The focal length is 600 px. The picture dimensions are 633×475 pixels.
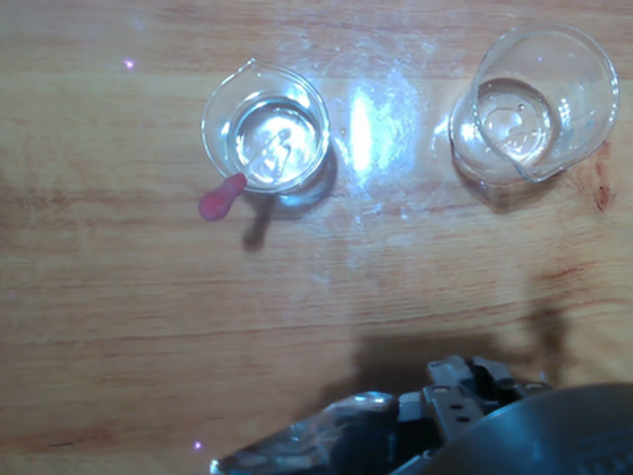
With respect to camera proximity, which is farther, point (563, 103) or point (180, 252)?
point (180, 252)

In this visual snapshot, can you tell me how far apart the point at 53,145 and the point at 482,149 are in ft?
0.990

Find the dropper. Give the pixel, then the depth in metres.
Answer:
[226, 194], 0.311 metres

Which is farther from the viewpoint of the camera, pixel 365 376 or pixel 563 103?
pixel 365 376

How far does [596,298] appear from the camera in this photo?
0.413 metres

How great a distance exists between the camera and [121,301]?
1.441 ft

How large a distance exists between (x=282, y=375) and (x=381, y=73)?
226 millimetres

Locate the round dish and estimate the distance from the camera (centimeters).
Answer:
(533, 107), 41.1 centimeters

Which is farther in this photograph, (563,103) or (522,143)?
(522,143)

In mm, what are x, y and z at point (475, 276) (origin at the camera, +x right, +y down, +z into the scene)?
(114, 28, 419)

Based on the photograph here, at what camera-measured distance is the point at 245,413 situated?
435mm

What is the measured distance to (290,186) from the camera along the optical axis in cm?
42.0

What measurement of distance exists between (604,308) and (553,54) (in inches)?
7.30

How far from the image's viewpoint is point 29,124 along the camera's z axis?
0.439 metres

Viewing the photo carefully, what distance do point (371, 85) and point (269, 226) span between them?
0.123 m

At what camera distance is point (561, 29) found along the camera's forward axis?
1.030 feet

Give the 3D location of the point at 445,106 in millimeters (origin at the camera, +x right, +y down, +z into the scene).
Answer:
(91, -93, 417)

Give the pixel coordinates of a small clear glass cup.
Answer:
[267, 129]

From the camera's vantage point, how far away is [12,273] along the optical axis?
0.444 meters

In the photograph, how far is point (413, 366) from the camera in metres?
0.425
